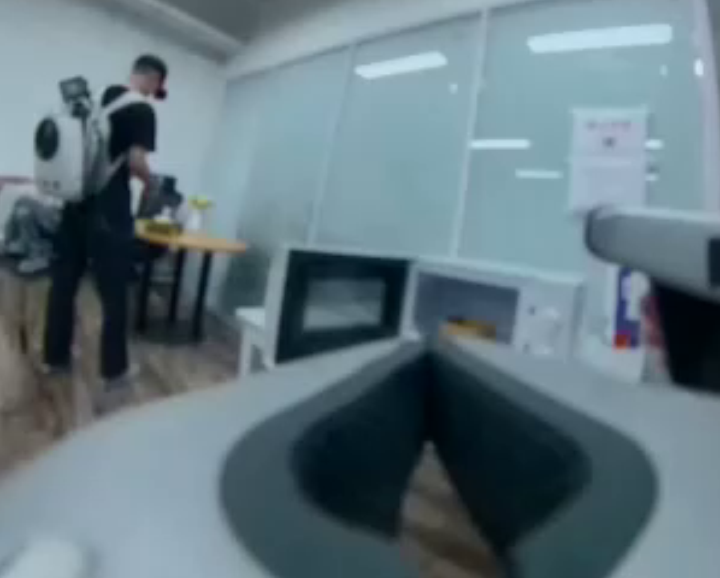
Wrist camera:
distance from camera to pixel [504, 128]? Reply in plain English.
Looks like 147 cm.
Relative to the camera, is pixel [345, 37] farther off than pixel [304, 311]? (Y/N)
Y
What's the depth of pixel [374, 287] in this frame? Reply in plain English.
Roughly 87 cm from the viewpoint.
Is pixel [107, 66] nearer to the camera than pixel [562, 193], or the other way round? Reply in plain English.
Pixel [562, 193] is closest.
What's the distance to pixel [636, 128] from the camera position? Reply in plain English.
Estimated at 108 cm.
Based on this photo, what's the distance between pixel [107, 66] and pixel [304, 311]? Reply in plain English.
Close to 370 cm.
